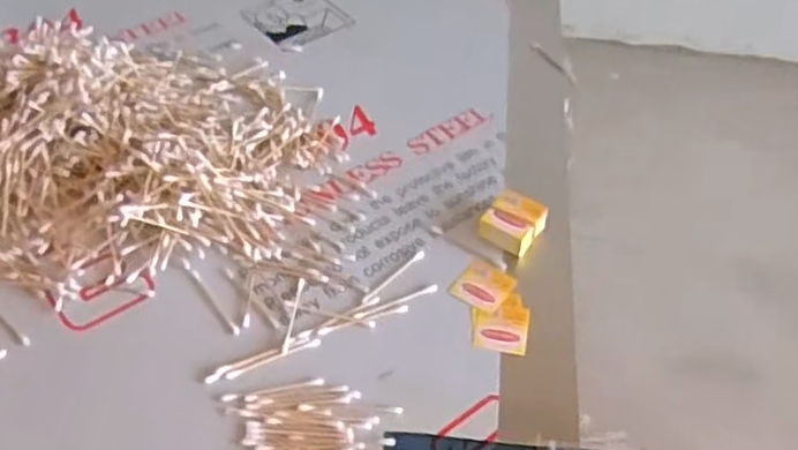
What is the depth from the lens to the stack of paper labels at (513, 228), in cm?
69.0
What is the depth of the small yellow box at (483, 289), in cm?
65.1
